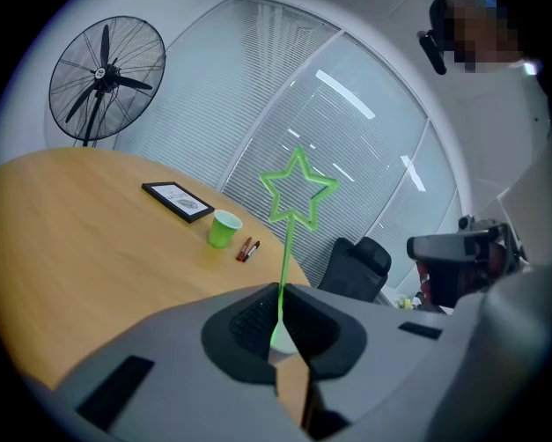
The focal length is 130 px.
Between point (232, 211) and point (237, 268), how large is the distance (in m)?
0.330

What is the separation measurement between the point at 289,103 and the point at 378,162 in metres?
0.732

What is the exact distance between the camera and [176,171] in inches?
22.01

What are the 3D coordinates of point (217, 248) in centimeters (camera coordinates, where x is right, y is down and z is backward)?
(-14.6, 6.9, -31.2)

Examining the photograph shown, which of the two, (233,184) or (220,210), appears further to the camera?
(233,184)

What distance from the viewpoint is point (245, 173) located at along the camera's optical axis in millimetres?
791

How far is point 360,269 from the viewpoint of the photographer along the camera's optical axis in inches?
31.77

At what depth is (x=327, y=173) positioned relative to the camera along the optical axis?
79.8 cm

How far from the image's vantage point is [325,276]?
32.31 inches

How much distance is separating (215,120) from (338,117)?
2.545 feet

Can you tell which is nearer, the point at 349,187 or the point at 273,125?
the point at 273,125

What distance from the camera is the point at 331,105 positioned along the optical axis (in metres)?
0.658

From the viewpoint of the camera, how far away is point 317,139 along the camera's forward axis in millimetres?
732

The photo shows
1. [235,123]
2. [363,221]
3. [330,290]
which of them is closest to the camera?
[235,123]

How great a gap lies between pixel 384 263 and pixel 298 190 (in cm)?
78.6

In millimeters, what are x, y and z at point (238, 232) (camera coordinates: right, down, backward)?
(-130, 38, -447)

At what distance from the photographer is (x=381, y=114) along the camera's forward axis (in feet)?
2.164

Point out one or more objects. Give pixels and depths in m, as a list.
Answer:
- green star stick [296,201]: 0.849 m
